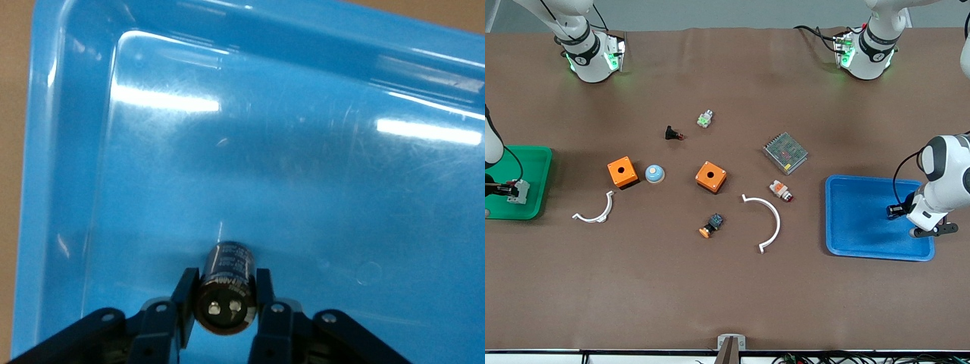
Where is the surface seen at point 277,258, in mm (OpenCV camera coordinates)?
(20, 45, 181)

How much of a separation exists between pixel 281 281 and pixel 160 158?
10.6cm

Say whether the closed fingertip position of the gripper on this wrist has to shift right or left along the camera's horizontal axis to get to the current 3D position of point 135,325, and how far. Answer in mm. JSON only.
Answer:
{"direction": "left", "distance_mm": 32}

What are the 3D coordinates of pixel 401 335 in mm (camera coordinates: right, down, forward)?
(105, 101, 194)

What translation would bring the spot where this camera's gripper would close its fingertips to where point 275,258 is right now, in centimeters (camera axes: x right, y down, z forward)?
(2.9, -1.7, 1.7)

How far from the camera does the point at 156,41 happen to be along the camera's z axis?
154 millimetres

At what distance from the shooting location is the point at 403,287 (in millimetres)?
187

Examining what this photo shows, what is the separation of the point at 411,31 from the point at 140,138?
0.142 m

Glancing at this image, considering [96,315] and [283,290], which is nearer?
[96,315]

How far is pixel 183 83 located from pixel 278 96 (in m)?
0.052

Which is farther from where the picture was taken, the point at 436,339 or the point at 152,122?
the point at 436,339

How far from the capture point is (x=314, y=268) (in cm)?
18.3

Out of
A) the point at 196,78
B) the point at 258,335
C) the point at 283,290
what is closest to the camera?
the point at 258,335

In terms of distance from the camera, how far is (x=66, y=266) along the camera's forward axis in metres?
0.166

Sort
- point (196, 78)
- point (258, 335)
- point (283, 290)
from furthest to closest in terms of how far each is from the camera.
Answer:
point (283, 290), point (196, 78), point (258, 335)

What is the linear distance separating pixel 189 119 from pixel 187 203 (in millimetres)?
49

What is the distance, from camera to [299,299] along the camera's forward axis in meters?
0.187

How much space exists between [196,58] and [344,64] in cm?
7.7

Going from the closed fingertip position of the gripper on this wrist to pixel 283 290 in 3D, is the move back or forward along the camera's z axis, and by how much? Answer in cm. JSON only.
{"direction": "forward", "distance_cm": 2.2}

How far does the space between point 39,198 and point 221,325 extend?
10.7 centimetres

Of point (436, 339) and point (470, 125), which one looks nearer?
point (470, 125)

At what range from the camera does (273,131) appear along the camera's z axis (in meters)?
0.165

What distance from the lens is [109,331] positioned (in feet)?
0.343

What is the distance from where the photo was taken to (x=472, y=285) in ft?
0.613

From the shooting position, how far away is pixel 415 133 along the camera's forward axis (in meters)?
0.166

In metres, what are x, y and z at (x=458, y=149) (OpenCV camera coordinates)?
(0.124, -0.021, 0.169)

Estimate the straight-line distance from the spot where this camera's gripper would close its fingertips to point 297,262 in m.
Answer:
0.049
